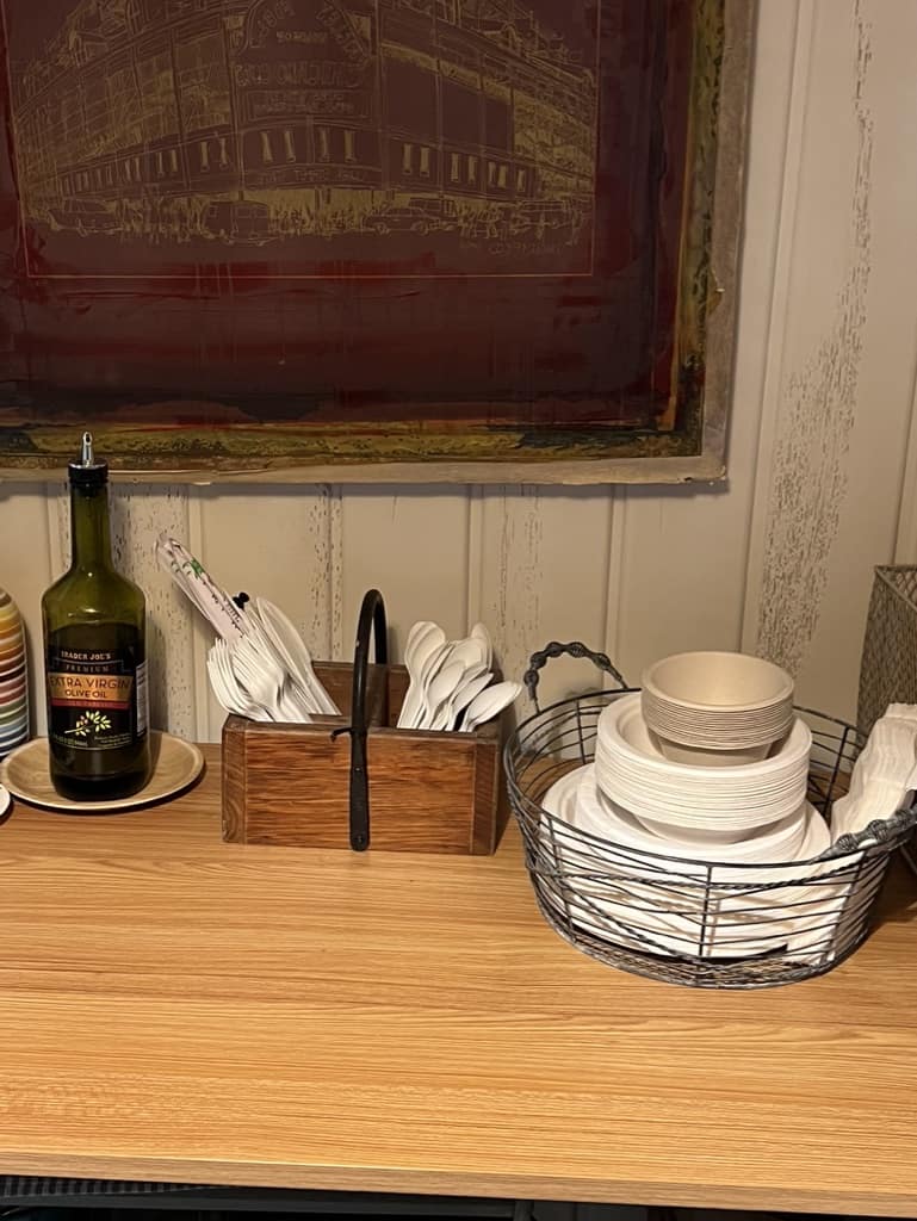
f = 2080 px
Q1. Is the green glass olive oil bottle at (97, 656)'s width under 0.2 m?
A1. yes

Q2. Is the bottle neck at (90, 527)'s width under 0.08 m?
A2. yes

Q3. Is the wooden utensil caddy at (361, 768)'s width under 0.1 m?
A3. no

